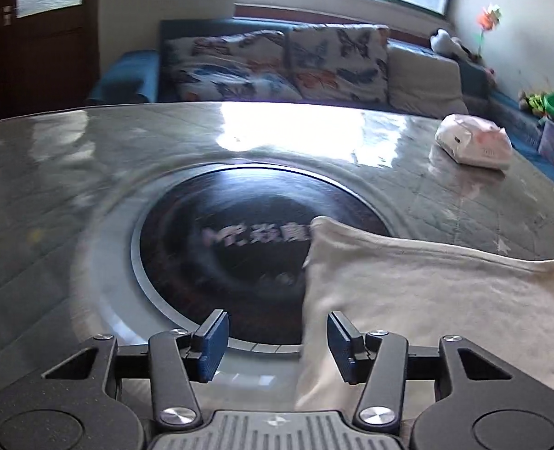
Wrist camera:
From the camera, how far is the grey quilted worktop near (23, 206) (inches)? Round it.

Maybe 11 inches.

I want the one farther from the camera, the spot at (22, 84) or the spot at (400, 230).

It would be the spot at (22, 84).

In terms of depth, which comes first from the camera: the spot at (26, 69) or the spot at (221, 154)?

Going with the spot at (221, 154).

Let me know the depth of the spot at (551, 220). Report lengths in inches. Round it.

It's 15 inches away.

